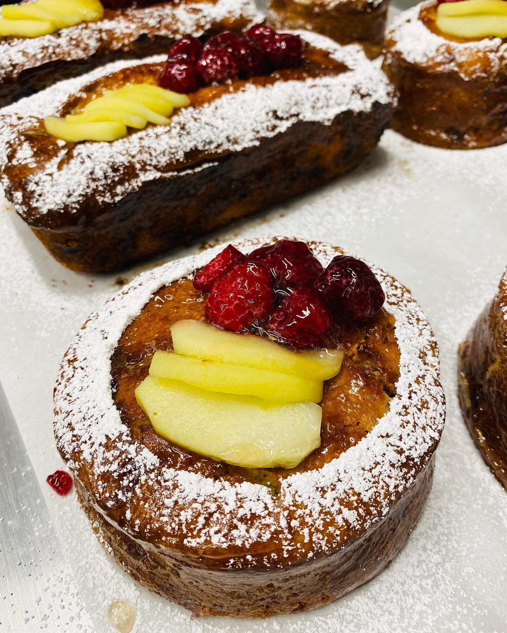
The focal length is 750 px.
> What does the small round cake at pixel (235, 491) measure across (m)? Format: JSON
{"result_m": 0.116}
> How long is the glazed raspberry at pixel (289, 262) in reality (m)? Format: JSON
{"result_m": 0.023}
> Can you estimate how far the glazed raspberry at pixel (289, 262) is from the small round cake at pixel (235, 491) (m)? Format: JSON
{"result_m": 0.073}
